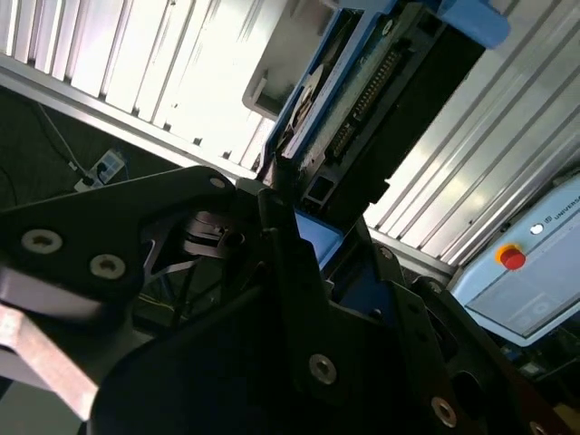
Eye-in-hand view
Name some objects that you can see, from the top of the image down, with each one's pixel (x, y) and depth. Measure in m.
1. blue black electronic device: [380, 72]; 0.113 m
2. white power adapter: [111, 162]; 1.326 m

